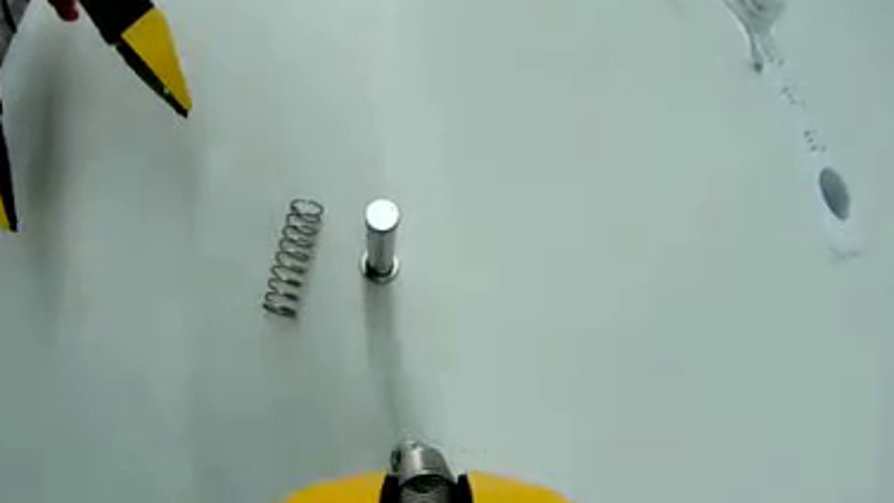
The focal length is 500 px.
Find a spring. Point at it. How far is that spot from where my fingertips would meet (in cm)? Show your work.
Where the fingertips would meet: pixel (443, 468), depth ≈ 12.5 cm
Spring: pixel (307, 212), depth ≈ 22.9 cm
Forward = object depth − fingertip depth = 22.9 − 12.5 = 10.4 cm
Right of the fingertips ≈ -6.1 cm
Down from the fingertips ≈ -7.5 cm
Straight-line distance = √(forward² + right² + down²) = √(10.4² + (-6.1)² + (-7.5)²) = 14.2 cm
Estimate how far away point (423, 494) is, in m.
0.11
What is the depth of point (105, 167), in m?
0.22
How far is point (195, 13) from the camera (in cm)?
26.7
